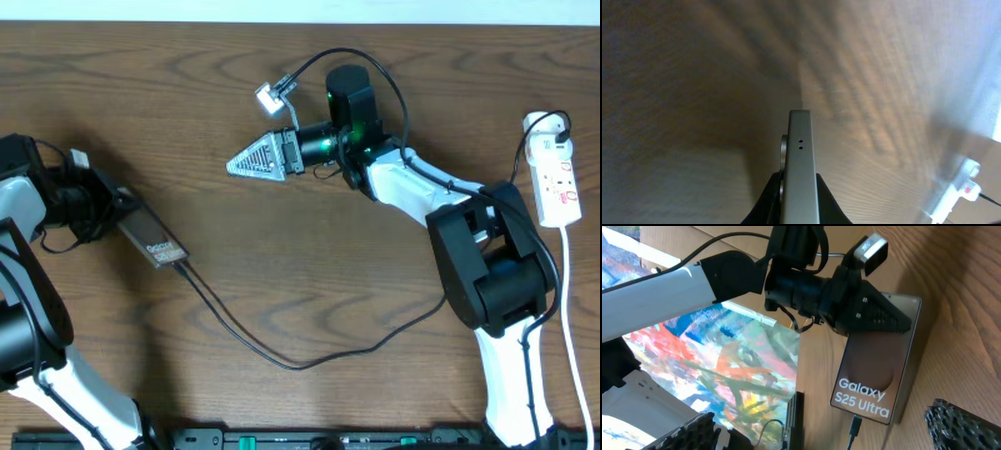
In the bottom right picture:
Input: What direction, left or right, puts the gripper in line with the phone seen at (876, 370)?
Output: right
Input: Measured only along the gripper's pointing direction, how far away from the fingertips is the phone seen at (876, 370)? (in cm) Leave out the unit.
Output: 15.6
